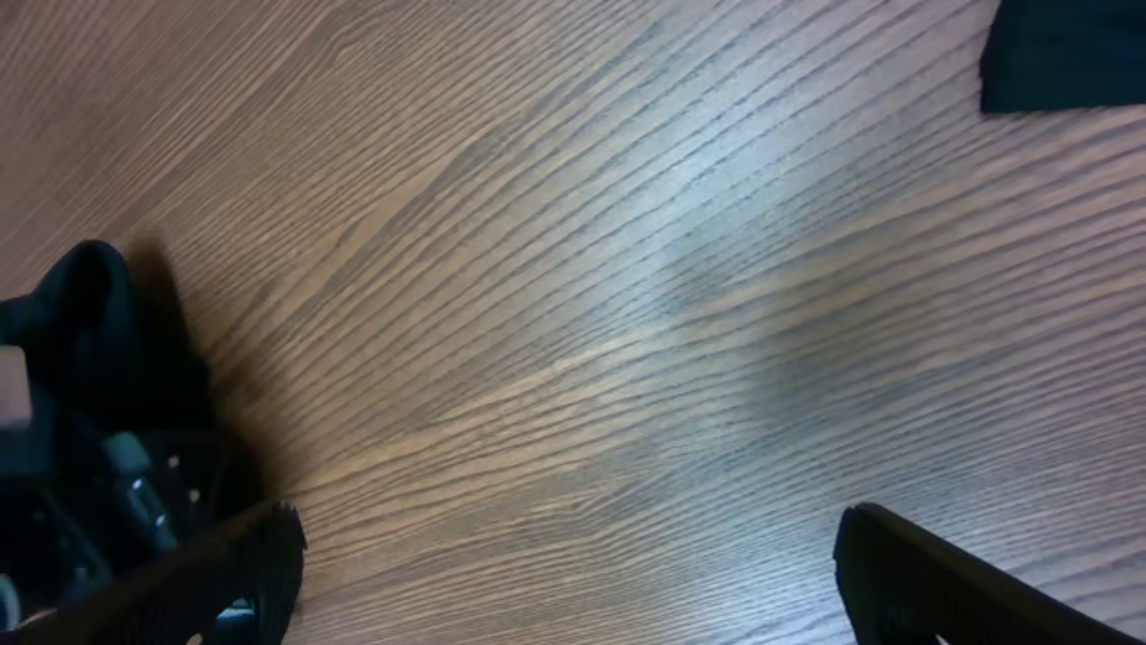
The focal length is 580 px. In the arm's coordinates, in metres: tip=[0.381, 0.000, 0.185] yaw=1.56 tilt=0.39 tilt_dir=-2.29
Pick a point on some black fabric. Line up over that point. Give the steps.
Black fabric: at (1064, 54)
Going straight down, the gripper lands at: (690, 323)
Error right in the image ~ 0.132 m
Error up in the image ~ 0.109 m
Image right, in the arm's axes = (cos(yaw), sin(yaw)) = (cos(1.56), sin(1.56)) = (0.011, 1.000)
Image up, in the arm's axes = (-sin(yaw), cos(yaw)) = (-1.000, 0.011)
Move = error right * image right + error up * image up = 0.132 * (0.011, 1.000) + 0.109 * (-1.000, 0.011) = (-0.108, 0.133) m
New position = tip + move = (0.381, 0.000) + (-0.108, 0.133) = (0.273, 0.133) m
Distance to move = sqrt((-0.108)**2 + 0.133**2) = 0.171 m
Lined up before the move (within 0.02 m)? 0.171 >= 0.02, so no
